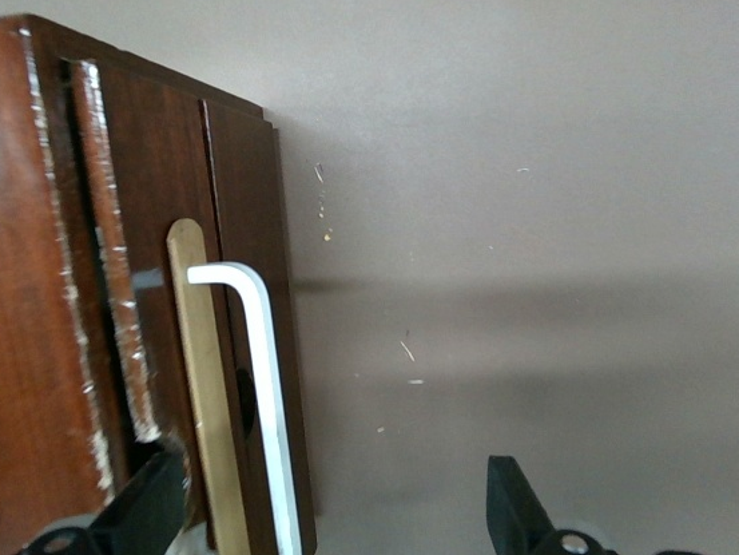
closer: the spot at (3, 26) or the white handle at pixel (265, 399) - the spot at (3, 26)
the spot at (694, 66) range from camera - 12 inches
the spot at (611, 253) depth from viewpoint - 14 inches
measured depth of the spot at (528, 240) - 14 inches
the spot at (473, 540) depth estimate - 16 inches
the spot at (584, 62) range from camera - 13 inches
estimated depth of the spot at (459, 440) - 15 inches
